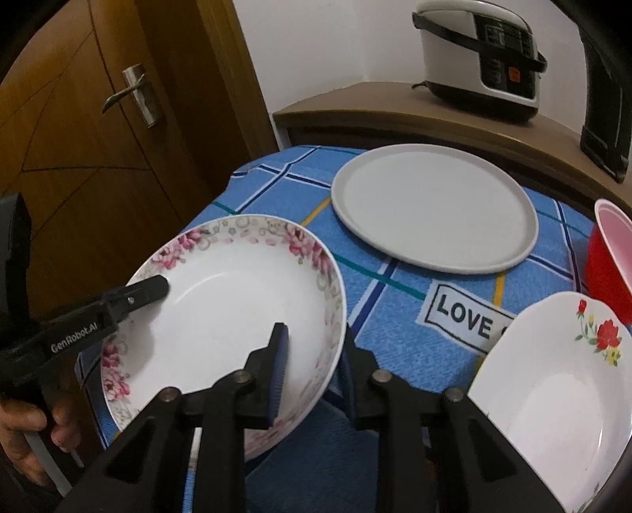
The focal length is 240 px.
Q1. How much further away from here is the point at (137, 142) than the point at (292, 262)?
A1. 19.5 cm

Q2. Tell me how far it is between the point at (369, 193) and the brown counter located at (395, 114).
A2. 15.2 cm

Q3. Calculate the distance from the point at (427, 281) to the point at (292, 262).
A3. 8.9 cm

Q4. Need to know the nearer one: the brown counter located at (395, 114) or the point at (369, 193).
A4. The point at (369, 193)

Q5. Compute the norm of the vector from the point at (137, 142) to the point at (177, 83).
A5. 14.5 cm

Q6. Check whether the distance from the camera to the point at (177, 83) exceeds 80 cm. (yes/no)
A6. No

